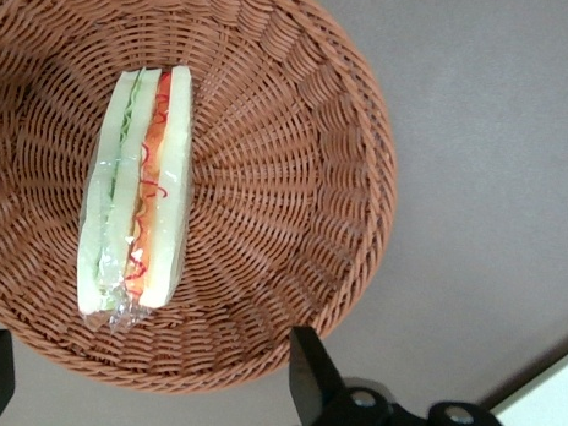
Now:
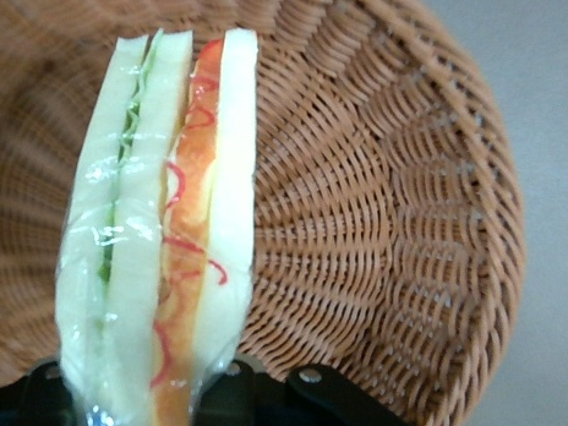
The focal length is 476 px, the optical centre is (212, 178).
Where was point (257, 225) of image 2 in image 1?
[217, 167]
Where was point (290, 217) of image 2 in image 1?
[241, 162]
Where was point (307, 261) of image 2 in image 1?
[252, 195]
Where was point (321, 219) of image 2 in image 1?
[264, 166]
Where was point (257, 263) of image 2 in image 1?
[215, 195]
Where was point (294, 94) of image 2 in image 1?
[250, 73]
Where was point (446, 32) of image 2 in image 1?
[349, 39]
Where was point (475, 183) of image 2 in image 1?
[364, 145]
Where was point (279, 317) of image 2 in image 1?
[231, 235]
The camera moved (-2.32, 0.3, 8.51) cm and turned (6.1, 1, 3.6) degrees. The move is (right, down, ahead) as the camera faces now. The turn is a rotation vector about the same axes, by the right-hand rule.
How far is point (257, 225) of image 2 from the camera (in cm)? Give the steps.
Same point in image 1: (217, 167)
Lens distortion: small
Corrected for the turn = (217, 167) rotated by (-6.1, -1, -3.6) degrees = (210, 218)
Disparity in x = 210 − 257 = -47 px
Pixels from centre = 210 − 212 = -2 px
Depth = (focal length × move right − pixels from centre × move ahead) ÷ disparity = (476 × (-2.32) − (-2) × 8.51) ÷ (-47) = (-1104.32 − (-17.02)) ÷ (-47) = -1087.3 ÷ (-47) = 23.1 cm
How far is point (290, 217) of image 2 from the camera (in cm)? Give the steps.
Same point in image 1: (241, 162)
Lens distortion: small
Corrected for the turn = (241, 162) rotated by (-6.1, -1, -3.6) degrees = (233, 211)
Disparity in x = 233 − 290 = -57 px
Pixels from centre = 233 − 212 = 21 px
Depth = (focal length × move right − pixels from centre × move ahead) ÷ disparity = (476 × (-2.32) − 21 × 8.51) ÷ (-57) = (-1104.32 − 178.71) ÷ (-57) = -1283.03 ÷ (-57) = 22.5 cm
